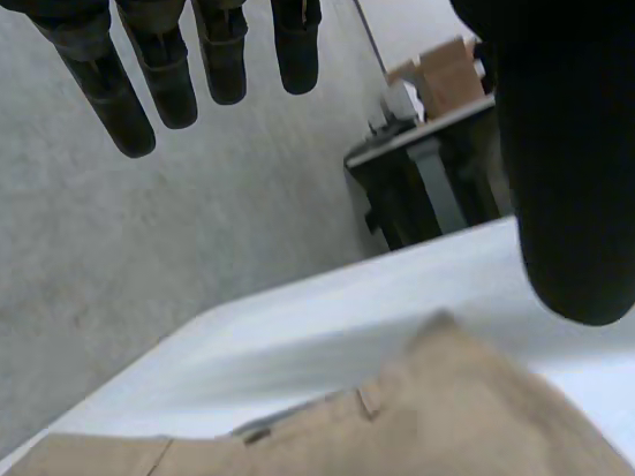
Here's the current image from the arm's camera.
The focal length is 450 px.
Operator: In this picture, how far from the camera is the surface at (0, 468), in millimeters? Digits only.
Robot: 500
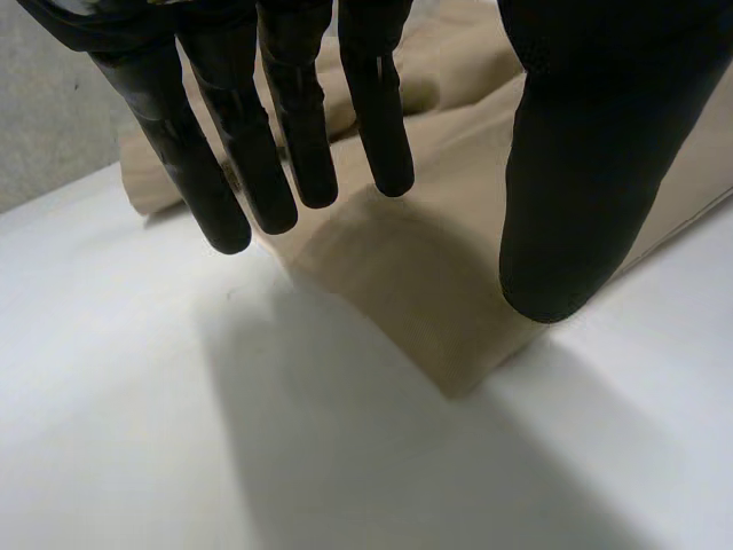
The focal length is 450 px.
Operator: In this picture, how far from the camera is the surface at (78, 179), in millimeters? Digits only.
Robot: 593
